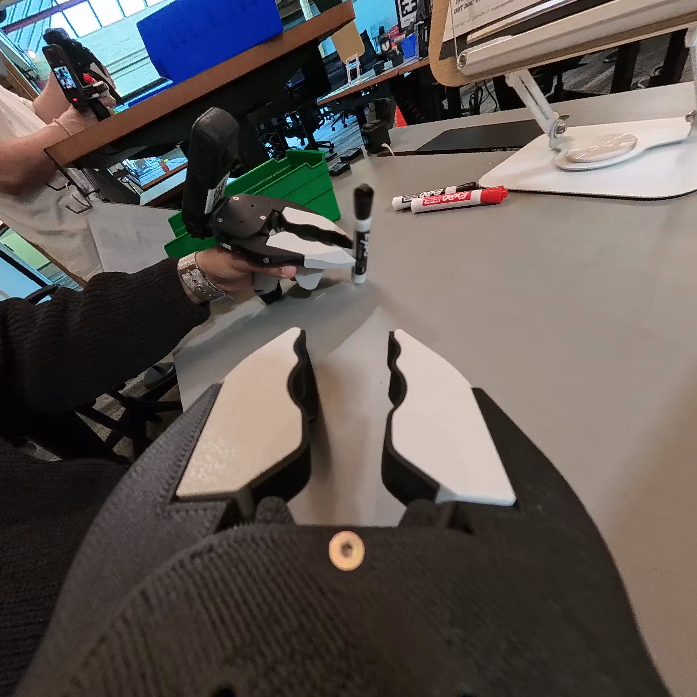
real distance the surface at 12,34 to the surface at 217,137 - 7026 millimetres.
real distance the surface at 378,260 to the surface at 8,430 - 469 millimetres.
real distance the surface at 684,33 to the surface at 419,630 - 2223 millimetres.
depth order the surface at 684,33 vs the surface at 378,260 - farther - The surface at 684,33.
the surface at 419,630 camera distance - 42 millimetres.
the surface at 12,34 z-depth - 3919 millimetres.
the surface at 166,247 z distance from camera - 419 millimetres.
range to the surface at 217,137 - 231 millimetres.
